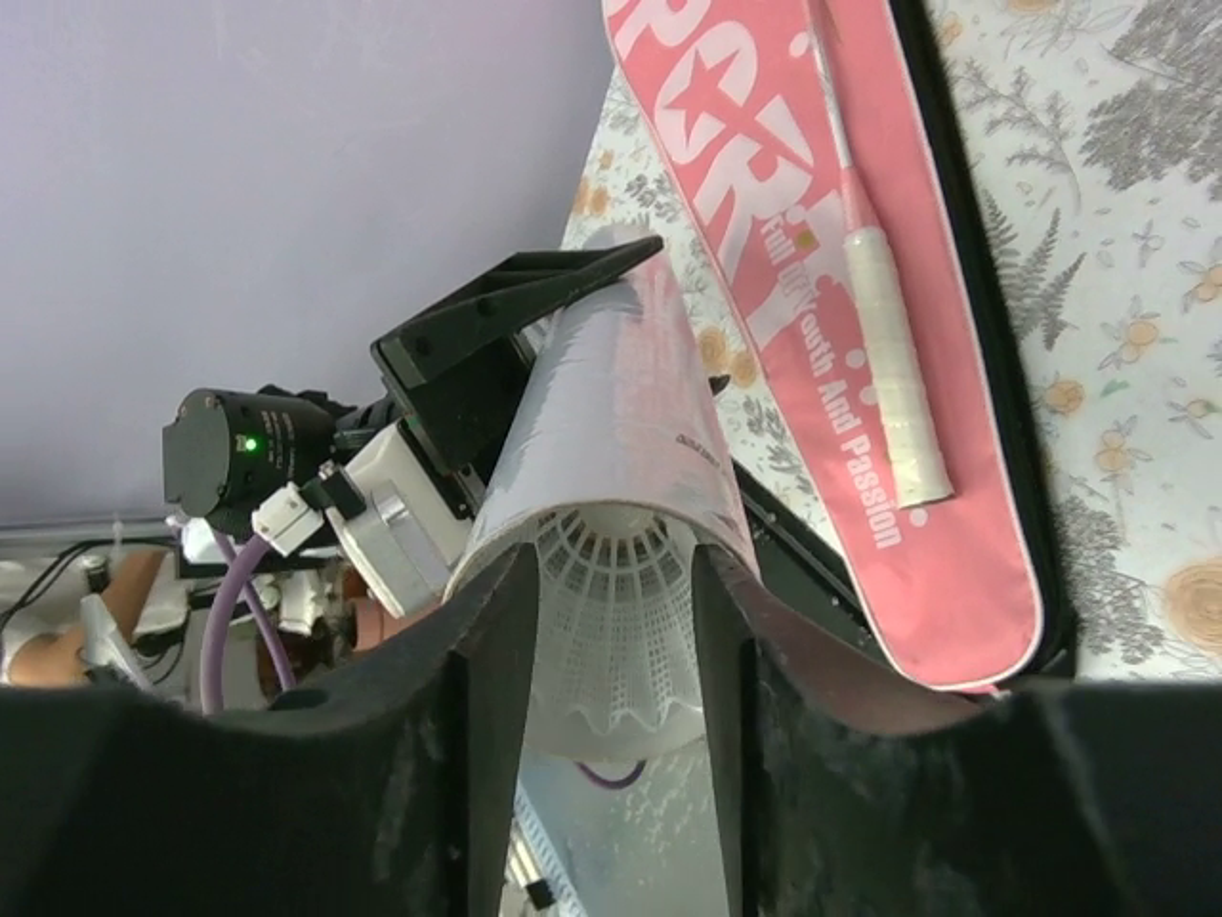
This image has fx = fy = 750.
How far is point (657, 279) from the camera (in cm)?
32.7
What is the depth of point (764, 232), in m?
0.500
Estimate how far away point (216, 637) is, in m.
0.263
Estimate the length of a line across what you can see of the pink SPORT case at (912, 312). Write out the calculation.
True size ≈ 15.0 cm
Edges: (761, 360), (996, 286)
Size in pixels = √((996 − 761)² + (360 − 286)²) = 246 px
